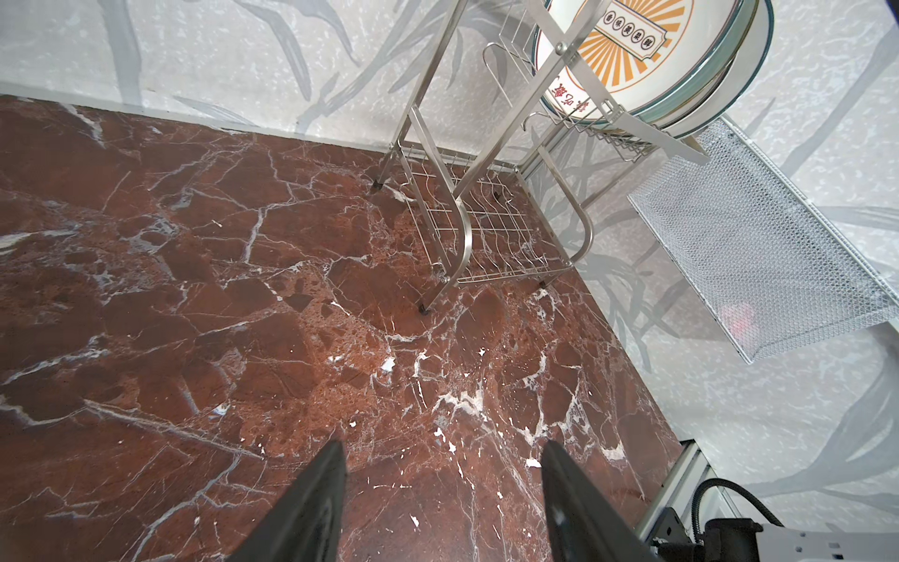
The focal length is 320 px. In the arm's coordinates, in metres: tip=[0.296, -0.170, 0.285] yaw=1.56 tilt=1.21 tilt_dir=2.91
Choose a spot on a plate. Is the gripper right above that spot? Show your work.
Plate: at (657, 48)
Where the gripper would land: (289, 519)
Error right in the image ≈ 0.186 m
Error up in the image ≈ 0.353 m
Image right, in the arm's axes = (cos(yaw), sin(yaw)) = (cos(1.56), sin(1.56)) = (0.011, 1.000)
Image up, in the arm's axes = (-sin(yaw), cos(yaw)) = (-1.000, 0.011)
Move = error right * image right + error up * image up = 0.186 * (0.011, 1.000) + 0.353 * (-1.000, 0.011) = (-0.351, 0.190) m
Goal = tip + move = (0.296, -0.170) + (-0.351, 0.190) = (-0.055, 0.020) m
Length of the move = sqrt((-0.351)^2 + 0.190^2) = 0.399 m
Lined up (within 0.02 m)? 0.399 >= 0.02, so no
